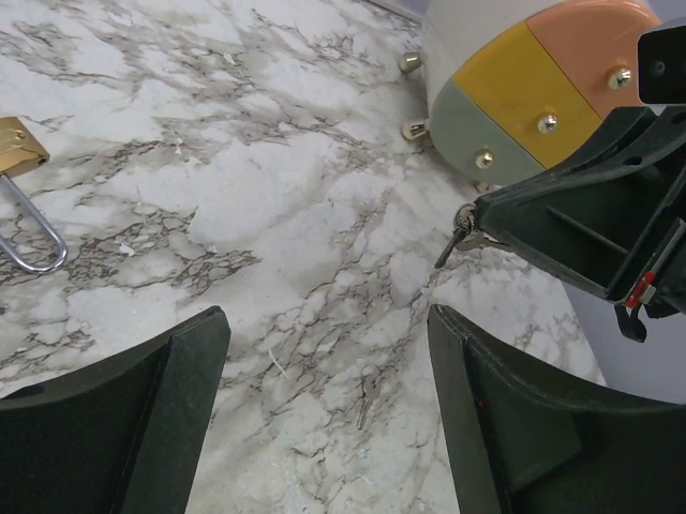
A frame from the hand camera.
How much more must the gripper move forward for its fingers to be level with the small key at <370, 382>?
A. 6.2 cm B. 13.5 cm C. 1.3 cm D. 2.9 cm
A
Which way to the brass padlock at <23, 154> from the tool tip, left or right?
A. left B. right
A
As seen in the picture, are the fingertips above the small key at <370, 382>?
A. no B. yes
B
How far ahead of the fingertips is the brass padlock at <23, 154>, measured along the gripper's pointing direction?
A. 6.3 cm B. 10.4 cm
B
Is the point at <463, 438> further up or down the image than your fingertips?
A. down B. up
A
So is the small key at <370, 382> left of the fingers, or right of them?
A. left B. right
B
